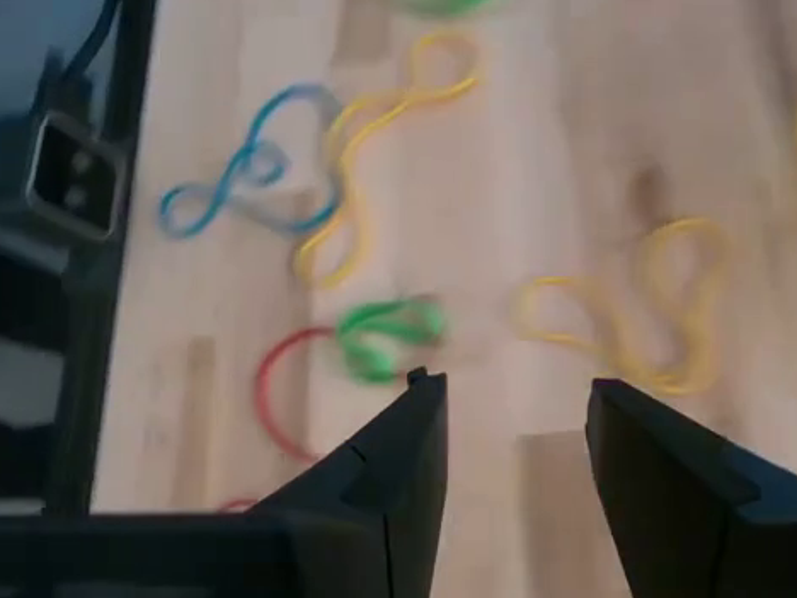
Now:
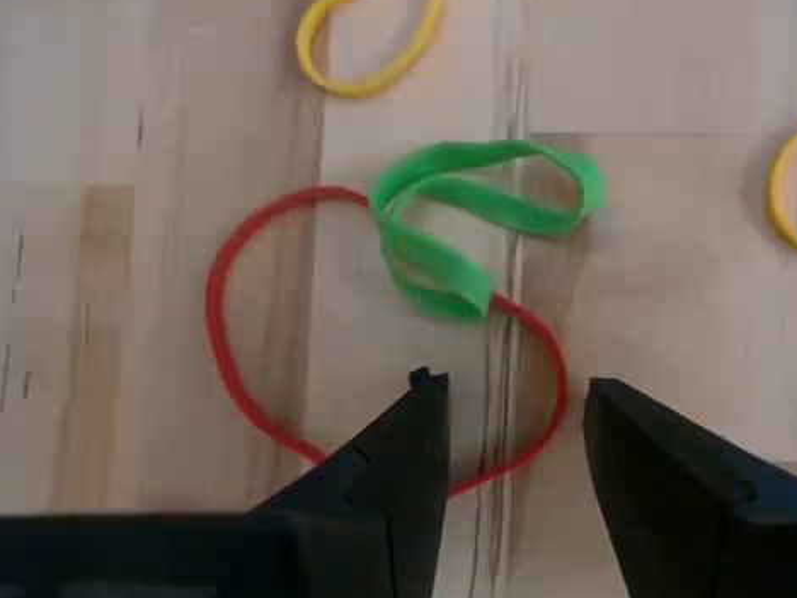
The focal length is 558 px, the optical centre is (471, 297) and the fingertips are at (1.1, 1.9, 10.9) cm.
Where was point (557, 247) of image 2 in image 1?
[425, 347]
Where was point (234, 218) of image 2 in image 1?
[269, 346]
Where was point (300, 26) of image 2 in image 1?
[297, 253]
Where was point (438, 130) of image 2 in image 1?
[365, 298]
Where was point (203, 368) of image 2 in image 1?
[255, 423]
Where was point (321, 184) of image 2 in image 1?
[312, 325]
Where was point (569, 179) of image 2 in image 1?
[429, 315]
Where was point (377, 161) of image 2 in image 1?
[338, 313]
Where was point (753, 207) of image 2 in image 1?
[508, 320]
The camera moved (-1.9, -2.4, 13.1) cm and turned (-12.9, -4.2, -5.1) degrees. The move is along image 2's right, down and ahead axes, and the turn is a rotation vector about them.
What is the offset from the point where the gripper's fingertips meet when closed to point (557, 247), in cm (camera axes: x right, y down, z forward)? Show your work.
Match in image 1: (425, 347)
Lens distortion: small
With the camera's turn undone = (425, 347) rotated by (12.9, 4.2, 5.1) degrees = (467, 218)
Disparity in x = 467 - 557 = -90 px
Pixels from centre = 467 - 471 = -4 px
Depth = (focal length × move right - pixels from centre × move ahead) / disparity = (558 × (-1.9) - (-4) × 13.1) / (-90) = (-1060.2 - (-52.4)) / (-90) = -1007.8 / (-90) = 11.2 cm
Right of the camera = (x - centre x) × depth / focal length = (557 - 471) × 11.2 / 558 = 1.7 cm
Down from the camera = (y - centre y) × depth / focal length = (247 - 297) × 11.2 / 558 = -1.0 cm
From the fingertips = (right, down, depth) - fingertips = (1.7, -1.0, 11.2) - (1.1, 1.9, 10.9) = (0.6, -2.9, 0.3) cm
Would closing now pinch that exact spot? no
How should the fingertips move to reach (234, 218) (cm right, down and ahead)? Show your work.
Match in image 1: (269, 346)
Lens distortion: small
With the camera's turn undone = (269, 346) rotated by (12.9, 4.2, 5.1) degrees = (315, 204)
Disparity in x = 315 - 234 = 81 px
Pixels from centre = 315 - 471 = -156 px
Depth = (focal length × move right - pixels from centre × move ahead) / disparity = (558 × (-1.9) - (-156) × 13.1) / 81 = (-1060.2 - (-2043.6)) / 81 = 983.4 / 81 = 12.1 cm
Right of the camera = (x - centre x) × depth / focal length = (234 - 471) × 12.1 / 558 = -5.1 cm
Down from the camera = (y - centre y) × depth / focal length = (218 - 297) × 12.1 / 558 = -1.7 cm
From the fingertips = (right, down, depth) - fingertips = (-5.1, -1.7, 12.1) - (1.1, 1.9, 10.9) = (-6.2, -3.6, 1.2) cm
Would closing now pinch that exact spot? no
